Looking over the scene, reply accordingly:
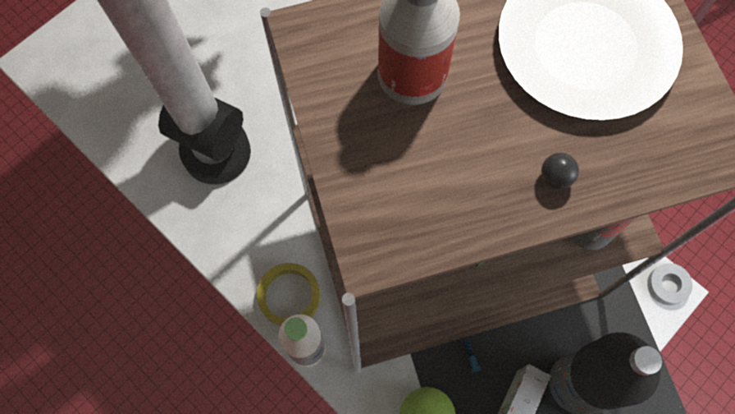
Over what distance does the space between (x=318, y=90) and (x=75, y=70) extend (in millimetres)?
777

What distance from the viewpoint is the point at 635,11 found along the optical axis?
0.677 meters

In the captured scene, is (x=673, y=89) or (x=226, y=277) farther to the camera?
(x=226, y=277)

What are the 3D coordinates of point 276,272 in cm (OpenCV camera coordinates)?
(-14.5, 10.4, 110.2)

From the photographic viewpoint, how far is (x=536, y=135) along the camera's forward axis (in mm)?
642

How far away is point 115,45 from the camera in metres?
1.271

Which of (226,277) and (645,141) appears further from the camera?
(226,277)

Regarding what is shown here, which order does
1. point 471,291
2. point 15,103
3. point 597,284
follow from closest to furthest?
point 471,291
point 597,284
point 15,103

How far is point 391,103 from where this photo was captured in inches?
25.74

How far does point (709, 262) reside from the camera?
182.4 centimetres

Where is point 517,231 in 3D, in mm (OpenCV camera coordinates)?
(132, 21, 611)

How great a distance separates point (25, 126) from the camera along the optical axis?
1.963m

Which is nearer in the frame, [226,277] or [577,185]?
[577,185]

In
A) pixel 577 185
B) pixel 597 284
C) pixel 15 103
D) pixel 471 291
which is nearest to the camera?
pixel 577 185

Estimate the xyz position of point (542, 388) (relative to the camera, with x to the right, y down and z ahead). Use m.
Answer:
(0.248, 0.257, 0.981)

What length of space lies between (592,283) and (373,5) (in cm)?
63.6

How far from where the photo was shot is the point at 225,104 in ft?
3.494

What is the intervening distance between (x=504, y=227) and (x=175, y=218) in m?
0.701

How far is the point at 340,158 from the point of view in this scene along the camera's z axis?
635mm

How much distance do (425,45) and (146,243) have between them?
57.13 inches

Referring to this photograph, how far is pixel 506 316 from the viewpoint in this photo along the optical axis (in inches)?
42.97

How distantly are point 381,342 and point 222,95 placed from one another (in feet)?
1.707

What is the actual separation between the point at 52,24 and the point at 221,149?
1.587ft
